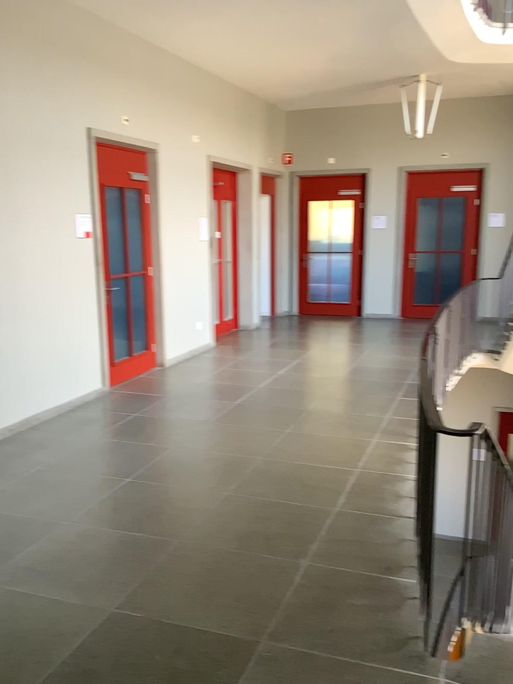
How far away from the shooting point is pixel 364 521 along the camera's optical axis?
3.78 metres

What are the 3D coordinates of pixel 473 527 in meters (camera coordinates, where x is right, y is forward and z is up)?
(0.98, 3.11, -0.84)

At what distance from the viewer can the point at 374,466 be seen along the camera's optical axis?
15.1 ft

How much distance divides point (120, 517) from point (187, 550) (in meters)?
0.56

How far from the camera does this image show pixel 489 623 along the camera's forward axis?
3.30m

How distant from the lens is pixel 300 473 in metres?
4.48

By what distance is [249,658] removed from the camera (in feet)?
8.41

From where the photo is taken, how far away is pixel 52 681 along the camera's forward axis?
242cm

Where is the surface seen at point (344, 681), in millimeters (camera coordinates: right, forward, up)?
(318, 2437, -1220)

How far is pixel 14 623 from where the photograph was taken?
2780 mm

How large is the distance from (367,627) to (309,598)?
0.31 metres

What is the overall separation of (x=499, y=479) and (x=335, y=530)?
1014mm

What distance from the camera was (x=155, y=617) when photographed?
2.83m

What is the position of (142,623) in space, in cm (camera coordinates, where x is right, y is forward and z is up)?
(-47, 279, -116)

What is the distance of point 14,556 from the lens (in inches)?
132
